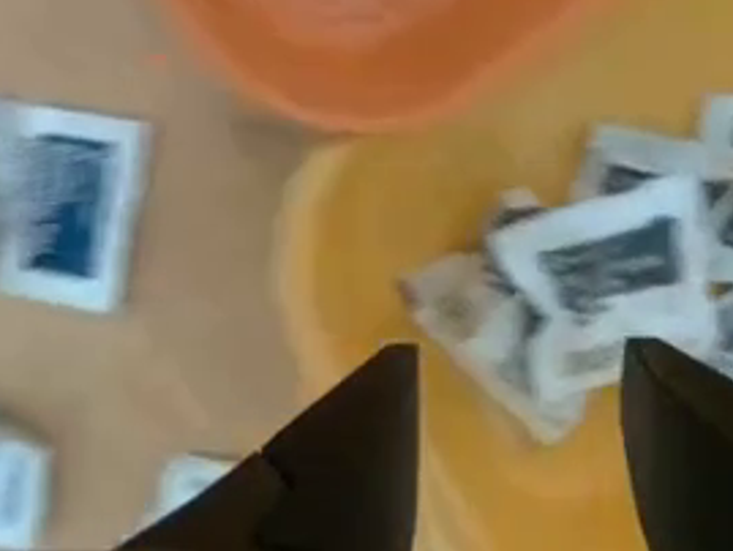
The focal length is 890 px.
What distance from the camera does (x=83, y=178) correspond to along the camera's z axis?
225 mm

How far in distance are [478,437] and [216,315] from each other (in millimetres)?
77

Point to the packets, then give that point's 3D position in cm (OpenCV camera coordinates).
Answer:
(628, 263), at (6.5, -0.3, 21.3)

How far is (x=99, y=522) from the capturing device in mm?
241

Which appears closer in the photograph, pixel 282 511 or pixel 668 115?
pixel 282 511

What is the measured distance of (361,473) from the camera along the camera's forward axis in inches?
2.78

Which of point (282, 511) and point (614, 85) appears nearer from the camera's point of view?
point (282, 511)

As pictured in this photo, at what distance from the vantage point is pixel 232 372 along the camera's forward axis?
0.776ft

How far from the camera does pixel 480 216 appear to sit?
0.759 feet

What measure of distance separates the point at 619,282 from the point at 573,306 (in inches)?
0.51

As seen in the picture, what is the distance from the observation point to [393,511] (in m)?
0.082

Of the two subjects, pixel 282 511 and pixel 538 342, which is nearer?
pixel 282 511

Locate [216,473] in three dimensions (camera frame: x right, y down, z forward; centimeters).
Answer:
(-3.9, 5.2, 24.1)

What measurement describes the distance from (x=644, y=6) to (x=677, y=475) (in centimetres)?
17.1

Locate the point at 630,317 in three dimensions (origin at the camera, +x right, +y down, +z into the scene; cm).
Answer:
(6.7, 1.1, 22.0)

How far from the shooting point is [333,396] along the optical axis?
8.7cm

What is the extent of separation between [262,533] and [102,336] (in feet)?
0.593

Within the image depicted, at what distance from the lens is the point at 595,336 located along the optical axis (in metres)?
0.223
